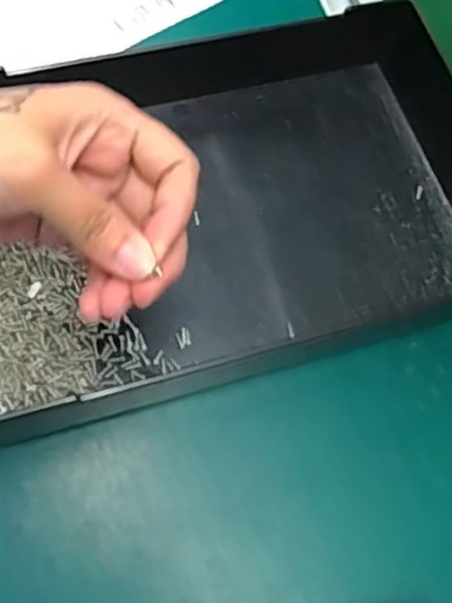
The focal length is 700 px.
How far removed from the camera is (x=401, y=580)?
31.6cm

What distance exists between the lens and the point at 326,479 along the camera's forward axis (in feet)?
1.086

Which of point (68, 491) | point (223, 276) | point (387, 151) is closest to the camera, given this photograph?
point (68, 491)

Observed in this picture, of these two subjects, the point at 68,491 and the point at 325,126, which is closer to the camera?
the point at 68,491

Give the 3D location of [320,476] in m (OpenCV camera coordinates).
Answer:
(0.042, 0.077, 0.331)

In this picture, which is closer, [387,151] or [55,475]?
[55,475]

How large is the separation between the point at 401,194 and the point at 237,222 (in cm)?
9.0

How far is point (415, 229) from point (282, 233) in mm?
71

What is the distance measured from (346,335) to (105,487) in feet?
0.425

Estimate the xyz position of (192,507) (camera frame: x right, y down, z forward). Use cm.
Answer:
(-1.5, 8.8, 31.9)

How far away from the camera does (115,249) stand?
23.6 cm

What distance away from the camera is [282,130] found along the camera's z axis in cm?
38.0

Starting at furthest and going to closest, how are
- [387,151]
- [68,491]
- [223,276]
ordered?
[387,151]
[223,276]
[68,491]

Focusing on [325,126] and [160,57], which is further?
[325,126]

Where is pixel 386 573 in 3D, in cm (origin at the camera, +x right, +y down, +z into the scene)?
(6.7, 11.3, 31.8)

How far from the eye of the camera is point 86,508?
31.0cm

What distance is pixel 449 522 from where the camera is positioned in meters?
0.327

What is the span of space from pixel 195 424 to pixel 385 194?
0.155 m

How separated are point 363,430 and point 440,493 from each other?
0.041 metres

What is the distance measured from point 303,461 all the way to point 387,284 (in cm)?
9.3

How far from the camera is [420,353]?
351 mm

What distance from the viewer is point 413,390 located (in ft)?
1.133

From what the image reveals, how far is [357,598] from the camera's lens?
1.031 ft
